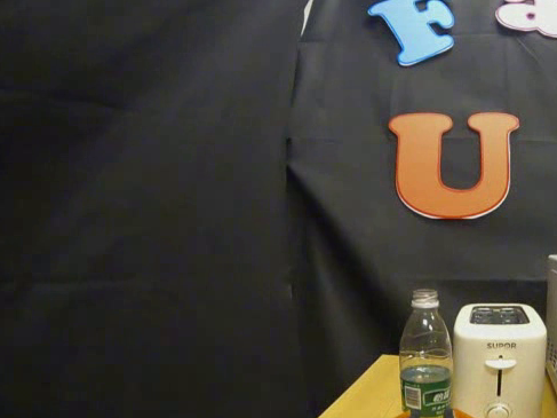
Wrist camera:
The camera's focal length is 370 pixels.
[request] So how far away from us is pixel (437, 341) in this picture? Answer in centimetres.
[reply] I'd say 32.1 centimetres.
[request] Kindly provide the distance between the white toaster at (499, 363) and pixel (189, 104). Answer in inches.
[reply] Best guess: 28.9 inches.
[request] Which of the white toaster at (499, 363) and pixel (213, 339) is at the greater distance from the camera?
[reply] I'd go with pixel (213, 339).
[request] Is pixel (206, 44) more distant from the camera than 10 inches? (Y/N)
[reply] Y
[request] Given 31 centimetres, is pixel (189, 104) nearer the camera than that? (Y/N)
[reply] N
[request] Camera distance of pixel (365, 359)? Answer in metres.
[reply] About 0.765 metres.
